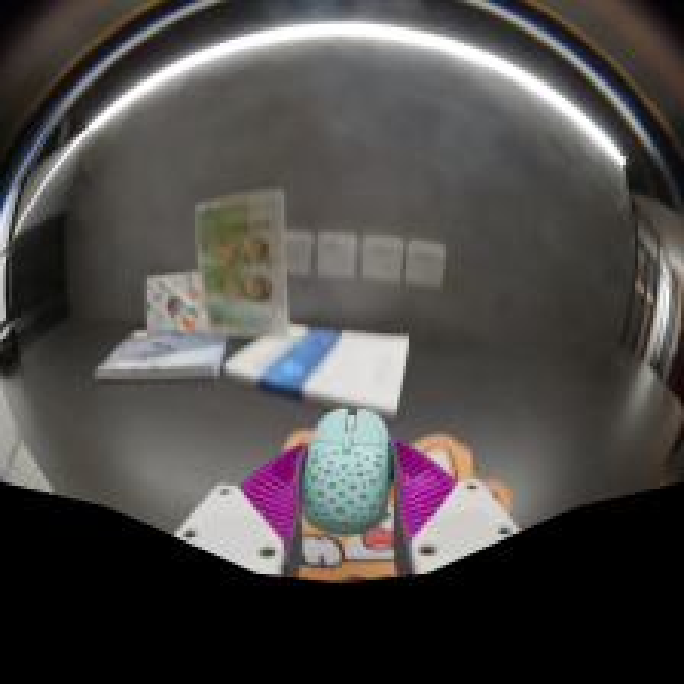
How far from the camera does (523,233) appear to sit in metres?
0.53

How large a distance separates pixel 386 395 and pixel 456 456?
14.1cm

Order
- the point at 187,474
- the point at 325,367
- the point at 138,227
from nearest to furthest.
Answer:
1. the point at 187,474
2. the point at 325,367
3. the point at 138,227

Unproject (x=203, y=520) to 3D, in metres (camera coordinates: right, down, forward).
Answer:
(-0.049, 0.063, 0.067)

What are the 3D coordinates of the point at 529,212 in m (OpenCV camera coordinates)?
(0.491, -0.338, 0.505)

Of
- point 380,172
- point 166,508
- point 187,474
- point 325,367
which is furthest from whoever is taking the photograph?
point 380,172

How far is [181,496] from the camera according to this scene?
0.702 ft

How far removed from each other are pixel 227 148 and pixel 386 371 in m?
0.64

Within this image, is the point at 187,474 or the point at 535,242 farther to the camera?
the point at 535,242

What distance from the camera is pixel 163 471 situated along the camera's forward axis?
0.24m

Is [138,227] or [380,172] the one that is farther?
[138,227]

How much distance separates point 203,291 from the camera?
55.8cm

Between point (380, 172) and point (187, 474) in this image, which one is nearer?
point (187, 474)

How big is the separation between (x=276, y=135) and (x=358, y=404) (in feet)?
2.01

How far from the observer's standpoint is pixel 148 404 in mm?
343

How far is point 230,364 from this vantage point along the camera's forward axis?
1.456 feet

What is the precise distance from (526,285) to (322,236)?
548 mm

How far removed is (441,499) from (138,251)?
88.7 centimetres

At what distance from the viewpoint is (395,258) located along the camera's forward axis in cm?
57.8

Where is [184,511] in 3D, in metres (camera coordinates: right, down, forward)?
(-0.165, 0.178, 0.197)

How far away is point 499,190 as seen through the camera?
495 mm

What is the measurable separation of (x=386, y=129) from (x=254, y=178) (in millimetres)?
328

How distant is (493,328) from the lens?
24.92 inches
